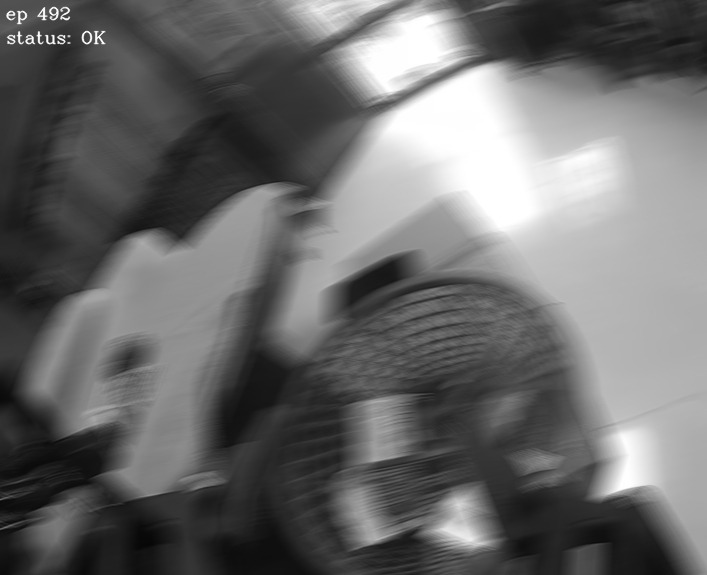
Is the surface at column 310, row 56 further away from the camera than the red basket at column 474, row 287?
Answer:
yes
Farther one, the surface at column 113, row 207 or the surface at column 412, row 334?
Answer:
the surface at column 113, row 207
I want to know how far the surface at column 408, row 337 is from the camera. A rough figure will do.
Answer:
around 32 cm
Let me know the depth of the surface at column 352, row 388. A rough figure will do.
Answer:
around 33 cm
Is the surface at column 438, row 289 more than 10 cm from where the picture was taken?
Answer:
yes
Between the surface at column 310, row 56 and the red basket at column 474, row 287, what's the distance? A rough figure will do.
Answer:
around 239 cm
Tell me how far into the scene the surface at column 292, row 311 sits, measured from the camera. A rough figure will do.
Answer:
around 153 cm
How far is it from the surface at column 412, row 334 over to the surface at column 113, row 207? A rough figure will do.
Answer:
around 398 cm
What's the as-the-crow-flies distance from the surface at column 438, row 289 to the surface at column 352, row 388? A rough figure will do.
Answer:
around 13 cm
